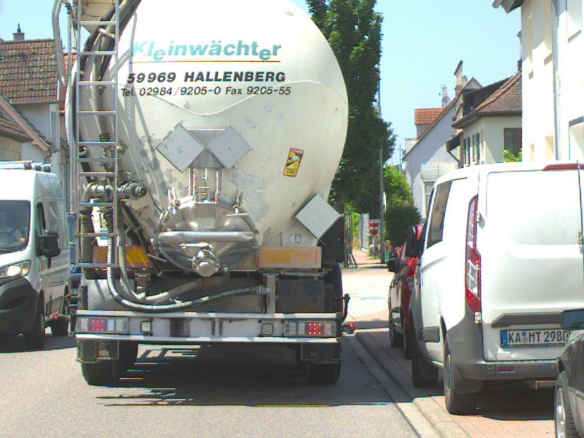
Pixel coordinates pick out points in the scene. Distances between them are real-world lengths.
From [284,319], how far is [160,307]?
3.49 ft

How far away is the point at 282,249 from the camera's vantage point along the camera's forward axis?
60.8 feet

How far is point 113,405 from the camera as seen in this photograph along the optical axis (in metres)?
18.3

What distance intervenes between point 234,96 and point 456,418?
3.38 m

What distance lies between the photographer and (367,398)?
62.9 ft

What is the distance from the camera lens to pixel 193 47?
18.1m

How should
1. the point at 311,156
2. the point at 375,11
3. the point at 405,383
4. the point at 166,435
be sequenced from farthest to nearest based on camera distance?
the point at 375,11
the point at 405,383
the point at 311,156
the point at 166,435

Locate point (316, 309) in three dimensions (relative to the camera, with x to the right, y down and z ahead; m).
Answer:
(0.21, 0.77, 18.25)

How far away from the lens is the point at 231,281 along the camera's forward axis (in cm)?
1839

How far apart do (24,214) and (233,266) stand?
12067mm

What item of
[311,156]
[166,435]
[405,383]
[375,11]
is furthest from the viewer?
[375,11]

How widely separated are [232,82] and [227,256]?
146 cm

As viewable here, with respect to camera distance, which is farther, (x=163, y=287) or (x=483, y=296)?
(x=163, y=287)

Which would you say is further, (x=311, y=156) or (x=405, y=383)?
(x=405, y=383)

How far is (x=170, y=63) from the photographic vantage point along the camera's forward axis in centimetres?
1808

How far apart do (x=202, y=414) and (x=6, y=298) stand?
10.9 metres

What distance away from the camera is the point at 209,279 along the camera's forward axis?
20.9 m

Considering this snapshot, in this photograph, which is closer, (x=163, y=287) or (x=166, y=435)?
(x=166, y=435)

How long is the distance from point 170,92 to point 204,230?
1193 mm

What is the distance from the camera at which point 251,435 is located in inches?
621

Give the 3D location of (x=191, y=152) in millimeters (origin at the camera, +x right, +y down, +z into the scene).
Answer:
(-845, -554, 17941)

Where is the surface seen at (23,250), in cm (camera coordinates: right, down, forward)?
(-358, 41, 2846)

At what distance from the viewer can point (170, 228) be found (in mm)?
18350
